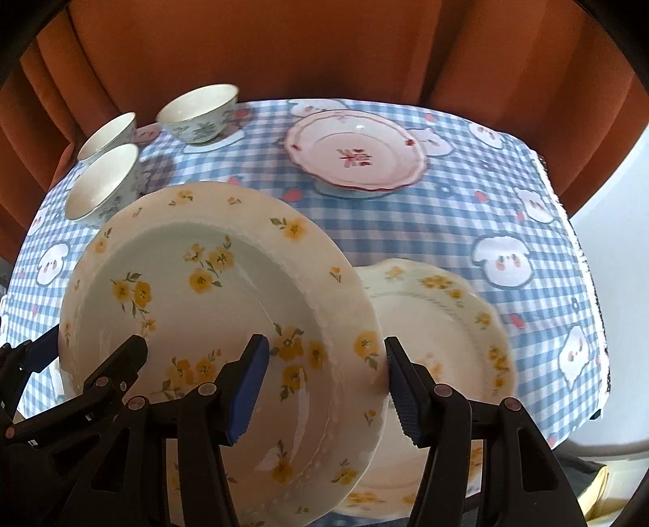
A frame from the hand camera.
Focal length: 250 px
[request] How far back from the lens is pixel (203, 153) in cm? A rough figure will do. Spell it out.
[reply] thirty centimetres
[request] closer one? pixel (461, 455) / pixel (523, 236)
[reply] pixel (461, 455)
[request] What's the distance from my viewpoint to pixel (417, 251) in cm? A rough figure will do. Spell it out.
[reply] twenty-four centimetres
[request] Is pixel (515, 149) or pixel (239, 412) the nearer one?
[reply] pixel (239, 412)
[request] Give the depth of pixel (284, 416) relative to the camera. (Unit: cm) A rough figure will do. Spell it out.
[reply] eleven centimetres
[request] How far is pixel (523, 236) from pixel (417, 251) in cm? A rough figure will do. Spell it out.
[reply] twenty centimetres
